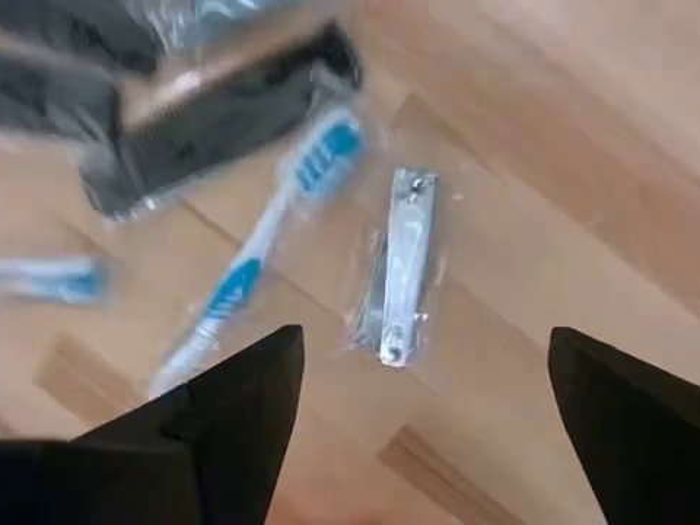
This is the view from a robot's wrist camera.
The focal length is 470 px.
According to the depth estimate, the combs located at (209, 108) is 185 millimeters from the camera.
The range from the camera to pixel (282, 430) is 92 millimeters.
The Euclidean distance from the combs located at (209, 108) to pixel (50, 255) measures 105 millimeters.
